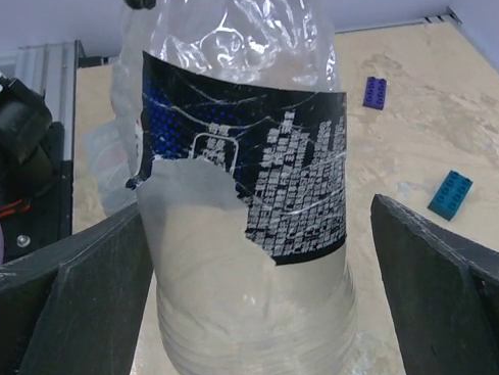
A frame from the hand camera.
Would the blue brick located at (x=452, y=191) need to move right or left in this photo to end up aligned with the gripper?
Left

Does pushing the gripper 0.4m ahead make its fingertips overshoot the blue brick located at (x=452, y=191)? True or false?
True

